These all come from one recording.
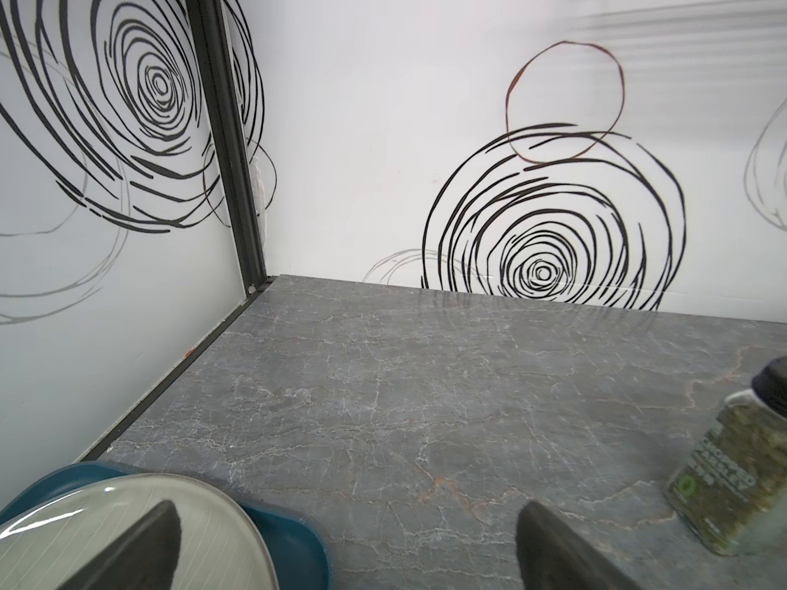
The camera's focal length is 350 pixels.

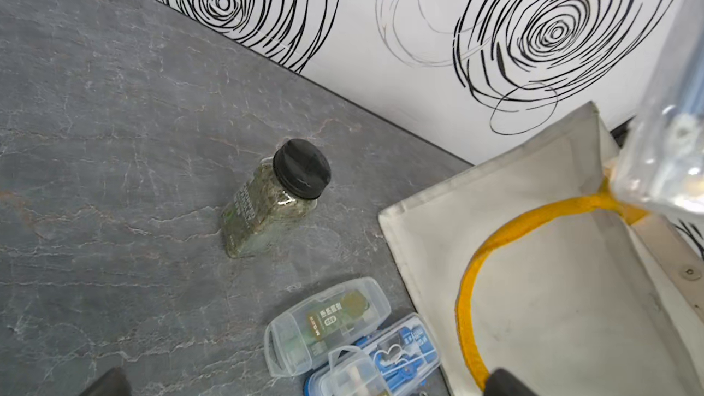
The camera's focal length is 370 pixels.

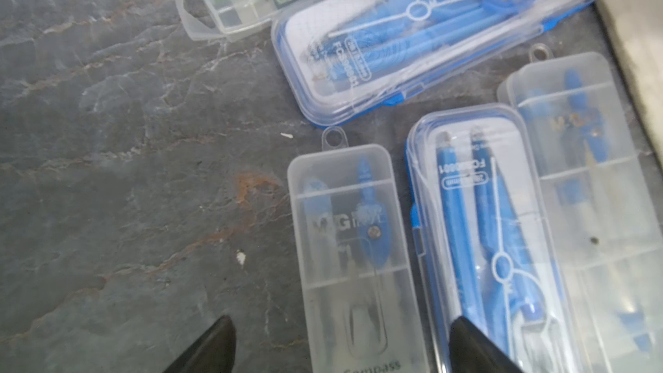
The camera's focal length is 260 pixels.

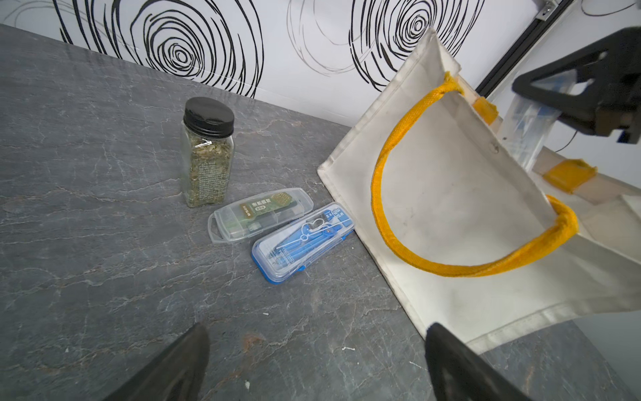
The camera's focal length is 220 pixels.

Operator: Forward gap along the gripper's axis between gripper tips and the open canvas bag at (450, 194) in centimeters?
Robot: 19.2
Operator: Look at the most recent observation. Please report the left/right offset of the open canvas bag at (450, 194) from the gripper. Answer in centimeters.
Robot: 16.6 to the right
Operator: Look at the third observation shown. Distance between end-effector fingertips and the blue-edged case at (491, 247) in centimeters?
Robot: 6.3
